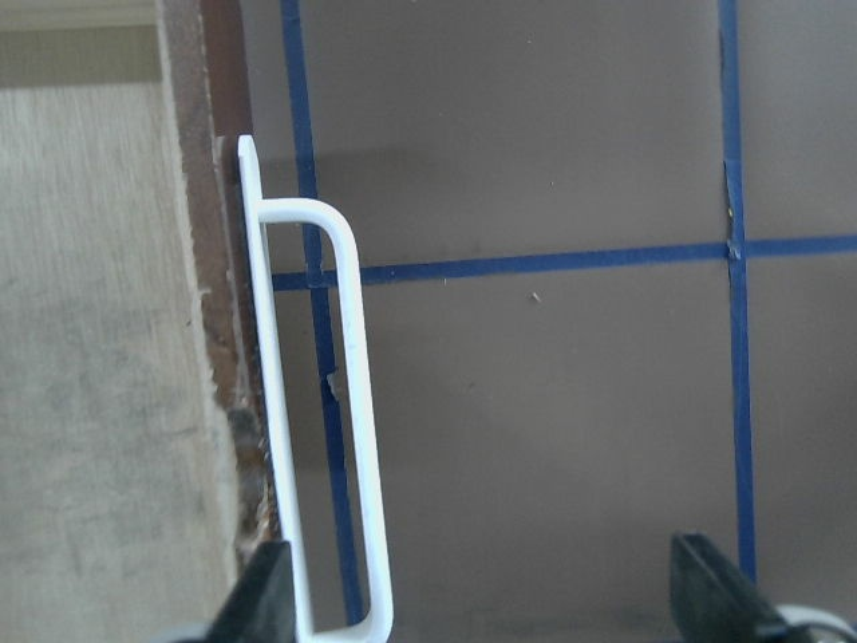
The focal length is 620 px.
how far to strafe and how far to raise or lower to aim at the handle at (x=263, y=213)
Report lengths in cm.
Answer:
Left 6.5 centimetres / up 8.8 centimetres
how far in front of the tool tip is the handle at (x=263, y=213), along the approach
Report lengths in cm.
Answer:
4.4 centimetres
